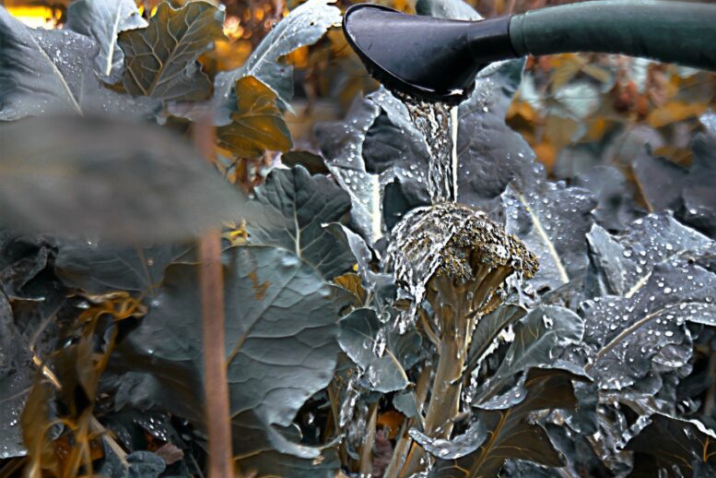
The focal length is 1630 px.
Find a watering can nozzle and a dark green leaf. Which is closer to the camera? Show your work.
Watering can nozzle: pixel (425, 50), depth ~ 104.6 cm
Dark green leaf: pixel (653, 299), depth ~ 124.5 cm
Comparison: 104.6 < 124.5
Answer: watering can nozzle
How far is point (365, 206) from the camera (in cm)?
134.4
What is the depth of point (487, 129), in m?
1.401
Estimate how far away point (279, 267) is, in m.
1.019
